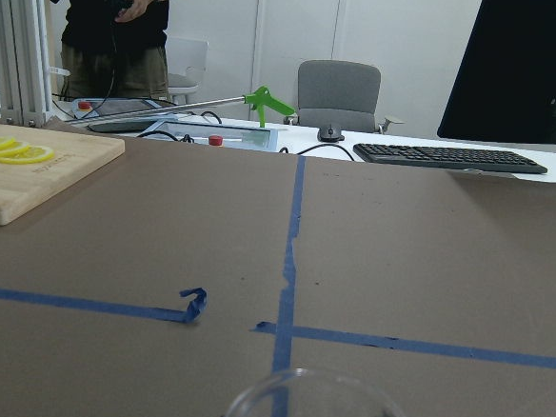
Query: How far away does point x=218, y=2 sit from the point where this was shot?
(A) 3.496 meters
(B) 5.264 meters
(C) 2.321 meters
Result: (C)
Query: How far away does point x=555, y=268 sit from the point where this was shot?
(A) 0.390 meters
(B) 0.208 meters
(C) 1.369 meters
(D) 0.731 meters
Result: (A)
Query: How far away does point x=471, y=64 sit from the point where this was shot?
(A) 1.279 meters
(B) 0.636 meters
Result: (B)
